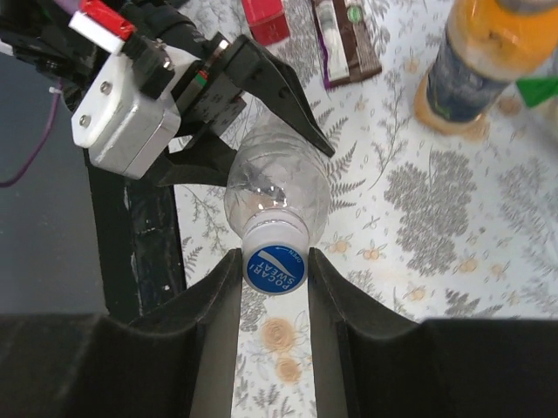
- Is it the point at (301, 387) or the point at (386, 111) that's farther from the camera?
- the point at (386, 111)
- How far back from the lens is the point at (469, 233)? A rough figure will do.
- 35 cm
- Checking: how far is the point at (227, 79) from the point at (277, 320)? A rough figure will do.
- 28 cm
- How far off is the point at (227, 79) from whoever took this picture? A rough figure will do.
- 20 cm
- How far into the scene is the point at (277, 320), counting from the camera? A rough figure will do.
- 39 cm
- Camera-to-point at (78, 221) range? A rough figure will do.
- 47 cm
